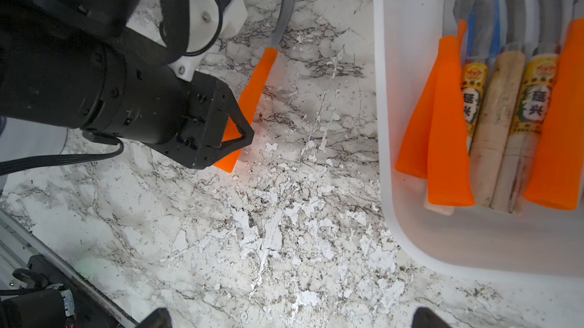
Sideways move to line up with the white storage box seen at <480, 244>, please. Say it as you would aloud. Right: seventeen centimetres
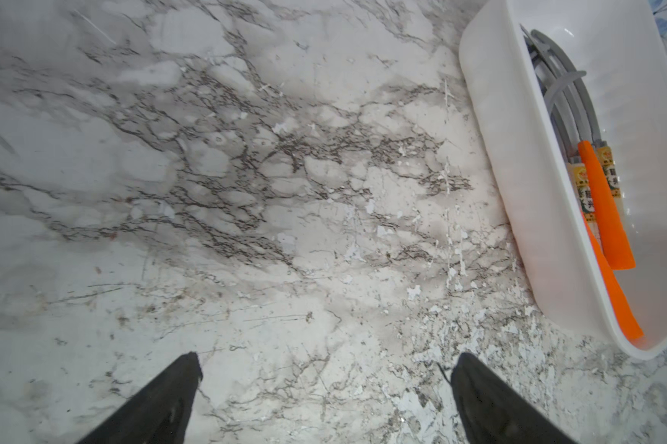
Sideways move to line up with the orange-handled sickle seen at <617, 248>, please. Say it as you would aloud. Right: thirty-one centimetres
